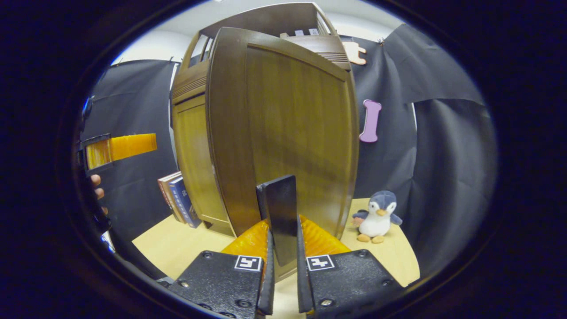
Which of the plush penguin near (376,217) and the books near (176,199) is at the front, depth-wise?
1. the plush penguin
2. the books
1. the plush penguin

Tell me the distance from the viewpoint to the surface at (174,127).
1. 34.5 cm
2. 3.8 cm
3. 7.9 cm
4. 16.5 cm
1. 34.5 cm

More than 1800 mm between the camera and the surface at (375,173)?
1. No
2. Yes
1. No

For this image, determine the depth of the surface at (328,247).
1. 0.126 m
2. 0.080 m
2. 0.080 m

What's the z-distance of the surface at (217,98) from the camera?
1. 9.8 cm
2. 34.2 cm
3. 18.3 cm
1. 9.8 cm

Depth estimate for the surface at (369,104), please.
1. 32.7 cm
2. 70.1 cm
2. 70.1 cm

